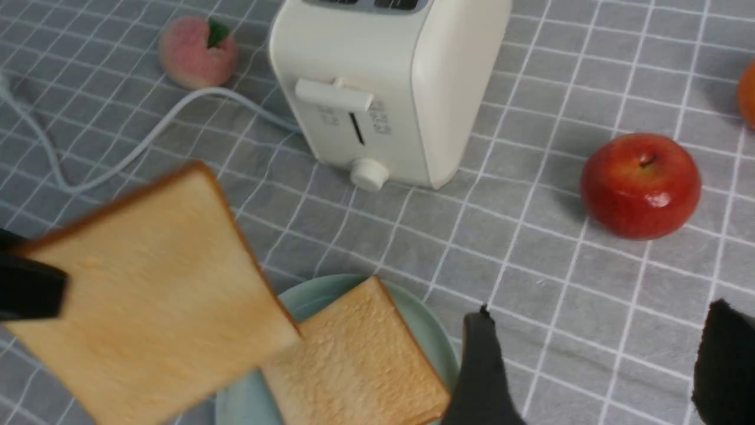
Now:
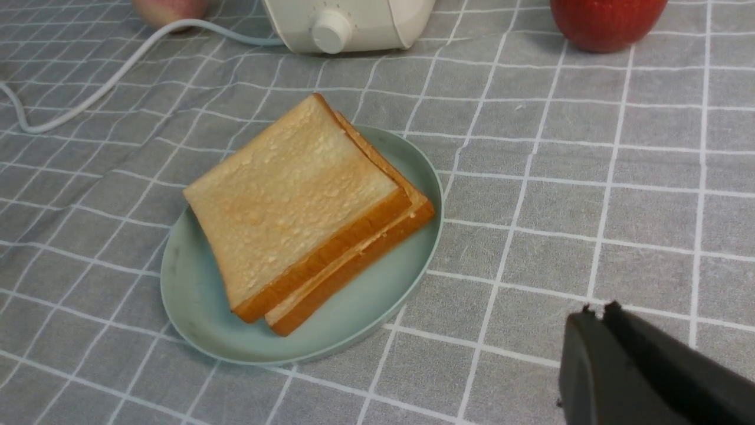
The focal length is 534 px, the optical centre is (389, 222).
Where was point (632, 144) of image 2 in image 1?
[633, 356]
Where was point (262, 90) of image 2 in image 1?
[297, 195]
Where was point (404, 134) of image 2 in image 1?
[430, 287]
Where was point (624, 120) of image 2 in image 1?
[631, 325]
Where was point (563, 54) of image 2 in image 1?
[585, 225]
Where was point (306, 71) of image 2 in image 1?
[340, 186]
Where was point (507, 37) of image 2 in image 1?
[535, 191]
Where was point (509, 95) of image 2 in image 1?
[530, 265]
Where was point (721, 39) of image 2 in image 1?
[733, 248]
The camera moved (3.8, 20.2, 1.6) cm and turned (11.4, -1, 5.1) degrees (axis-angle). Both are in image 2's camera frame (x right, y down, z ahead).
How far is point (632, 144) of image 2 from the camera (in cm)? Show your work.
Same point in image 1: (633, 356)
Lens distortion: small
Corrected for the turn = (633, 356) rotated by (-11.4, 1, -5.1) degrees = (679, 453)
Parallax in y = 453 − 144 = 309 px
Pixels from centre = 453 − 222 = 231 px
Depth = (focal length × move down − pixels from centre × move ahead) ÷ parallax = (534 × 20.2 − 231 × 1.6) ÷ 309 = (10786.8 − 369.6) ÷ 309 = 10417.2 ÷ 309 = 33.7 cm
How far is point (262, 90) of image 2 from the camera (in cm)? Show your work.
Same point in image 1: (297, 195)
Lens distortion: small
Corrected for the turn = (297, 195) rotated by (-11.4, 1, -5.1) degrees = (308, 310)
Parallax in y = 310 − 90 = 220 px
Pixels from centre = 310 − 222 = 88 px
Depth = (focal length × move down − pixels from centre × move ahead) ÷ parallax = (534 × 20.2 − 88 × 1.6) ÷ 220 = (10786.8 − 140.8) ÷ 220 = 10646 ÷ 220 = 48.4 cm
